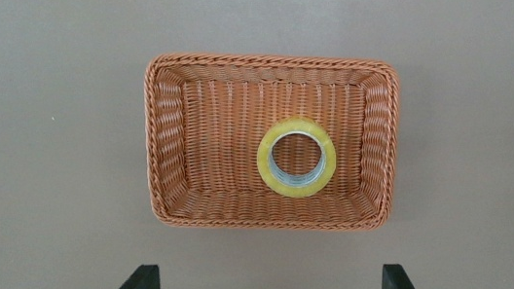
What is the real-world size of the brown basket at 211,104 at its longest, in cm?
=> 34.1 cm end to end.
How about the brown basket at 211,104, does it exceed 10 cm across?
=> yes
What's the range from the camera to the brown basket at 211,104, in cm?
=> It's 56.3 cm away.
